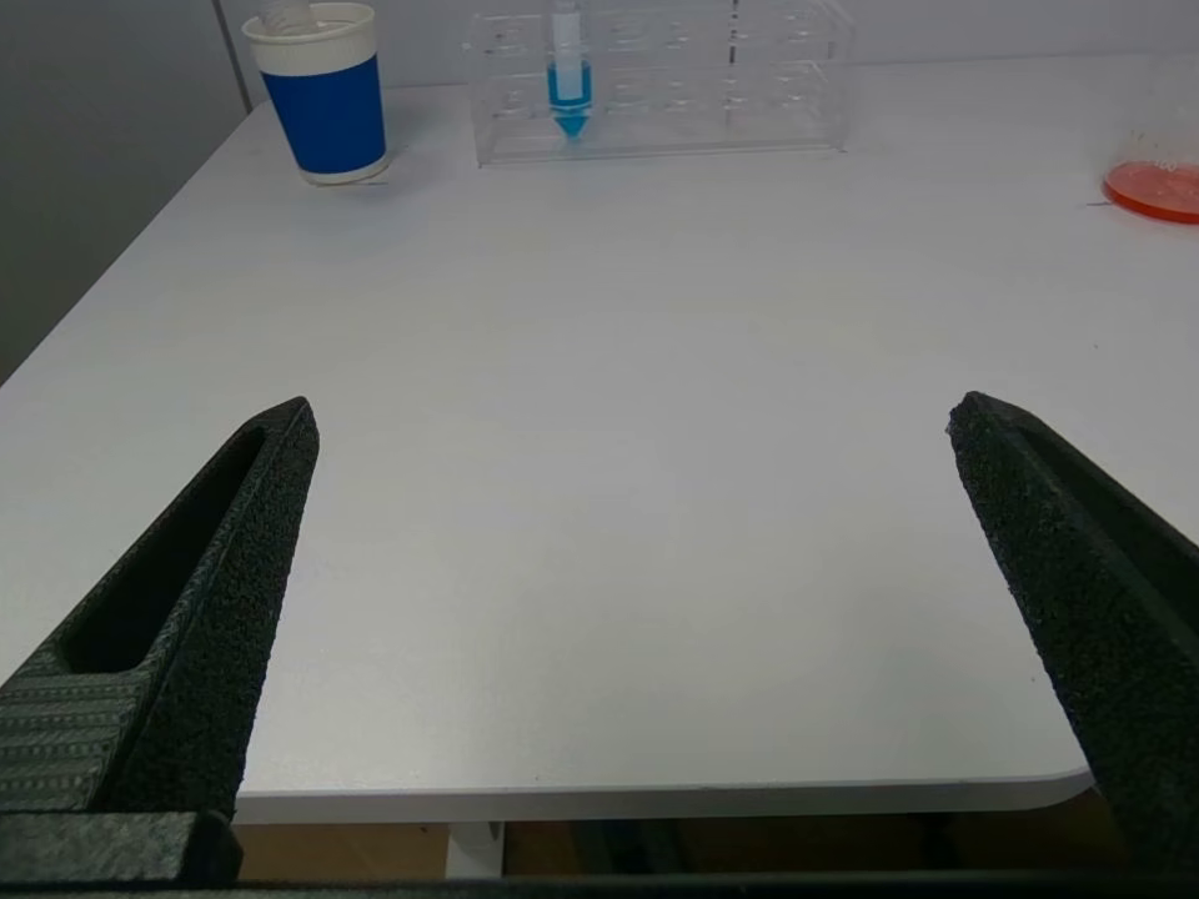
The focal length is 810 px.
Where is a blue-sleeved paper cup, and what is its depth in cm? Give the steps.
Pixel: (319, 66)
Edges: (275, 106), (378, 81)
Size in pixels = √((378 - 275)² + (106 - 81)²) = 106 px
Physical size ≈ 6.4 cm
Depth = focal length · physical size / size in pixels = 810 · 6.4 / 106 = 48.9 cm
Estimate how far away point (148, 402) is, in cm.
35.4
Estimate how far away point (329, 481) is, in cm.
30.9
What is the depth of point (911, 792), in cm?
21.3
